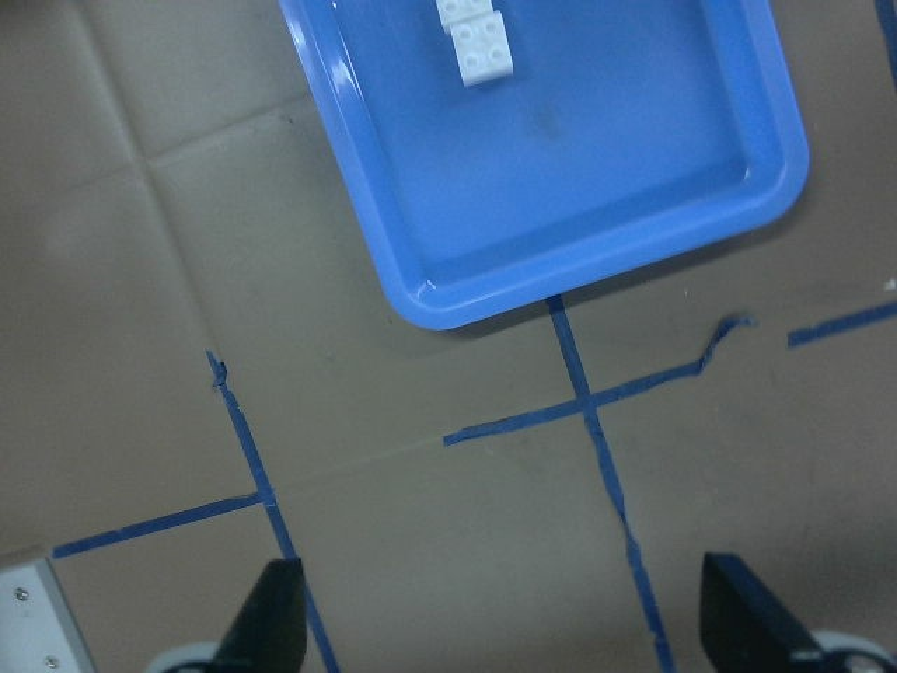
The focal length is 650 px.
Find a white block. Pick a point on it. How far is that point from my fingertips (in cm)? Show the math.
Where the fingertips would meet: at (499, 571), depth ~ 16.0 cm
White block: at (481, 38), depth ~ 39.2 cm
Ahead = object depth - fingertip depth = 39.2 - 16.0 = 23.2 cm
Right of the fingertips ~ 0.6 cm
Down from the fingertips ~ -23.7 cm
Straight-line distance = sqrt(ahead**2 + right**2 + down**2) = sqrt(23.2**2 + 0.6**2 + (-23.7)**2) = 33.2 cm
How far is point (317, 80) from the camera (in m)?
0.395
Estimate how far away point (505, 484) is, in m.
0.455
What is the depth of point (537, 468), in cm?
45.1
